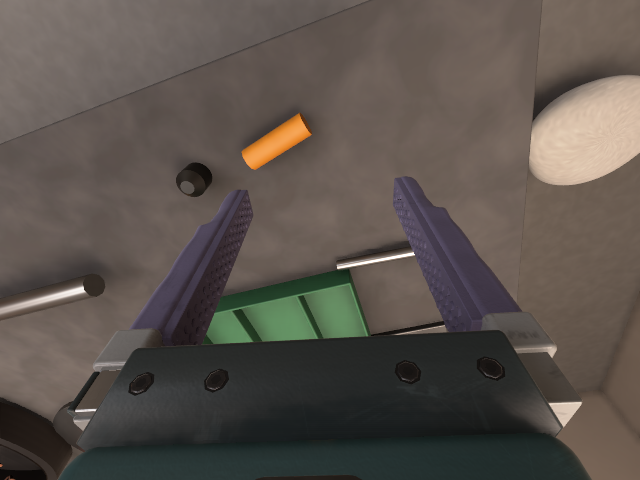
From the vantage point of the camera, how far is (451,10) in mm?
210

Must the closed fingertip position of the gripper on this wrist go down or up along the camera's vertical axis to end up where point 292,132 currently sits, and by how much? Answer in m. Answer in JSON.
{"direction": "up", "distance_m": 0.063}

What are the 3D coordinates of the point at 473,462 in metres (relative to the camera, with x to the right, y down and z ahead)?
(0.022, 0.032, 0.042)

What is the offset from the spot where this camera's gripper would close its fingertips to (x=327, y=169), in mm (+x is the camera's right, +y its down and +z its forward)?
(6, -42, 111)

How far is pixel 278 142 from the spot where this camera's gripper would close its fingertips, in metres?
0.102

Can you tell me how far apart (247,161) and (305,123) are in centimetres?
5.9

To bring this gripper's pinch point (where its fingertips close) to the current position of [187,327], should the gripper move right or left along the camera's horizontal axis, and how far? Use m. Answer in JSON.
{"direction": "left", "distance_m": 0.041}

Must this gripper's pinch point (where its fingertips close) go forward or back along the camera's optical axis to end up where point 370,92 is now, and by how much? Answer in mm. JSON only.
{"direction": "forward", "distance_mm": 74}

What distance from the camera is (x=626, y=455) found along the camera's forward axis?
1.609 meters

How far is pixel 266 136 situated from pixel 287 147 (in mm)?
19

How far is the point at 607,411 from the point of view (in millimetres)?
1782

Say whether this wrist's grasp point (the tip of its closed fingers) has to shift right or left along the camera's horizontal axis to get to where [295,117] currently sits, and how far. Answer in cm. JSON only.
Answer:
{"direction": "left", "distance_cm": 2.1}

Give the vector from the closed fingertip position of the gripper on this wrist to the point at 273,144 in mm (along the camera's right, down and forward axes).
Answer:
(-39, -55, 79)

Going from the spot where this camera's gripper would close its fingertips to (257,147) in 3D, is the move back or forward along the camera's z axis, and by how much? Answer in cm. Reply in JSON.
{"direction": "forward", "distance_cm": 8.2}

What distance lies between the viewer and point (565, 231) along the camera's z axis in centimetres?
122.5

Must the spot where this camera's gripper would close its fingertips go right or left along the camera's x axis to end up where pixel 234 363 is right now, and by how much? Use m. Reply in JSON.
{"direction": "left", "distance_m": 0.018}

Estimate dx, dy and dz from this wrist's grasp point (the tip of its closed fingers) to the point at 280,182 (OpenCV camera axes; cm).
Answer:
(-3.9, -3.1, 11.8)

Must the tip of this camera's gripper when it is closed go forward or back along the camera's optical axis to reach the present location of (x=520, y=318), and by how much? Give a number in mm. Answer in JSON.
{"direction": "back", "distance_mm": 93}

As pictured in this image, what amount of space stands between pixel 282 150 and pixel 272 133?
0.016 metres

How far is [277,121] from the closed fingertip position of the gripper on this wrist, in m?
0.123
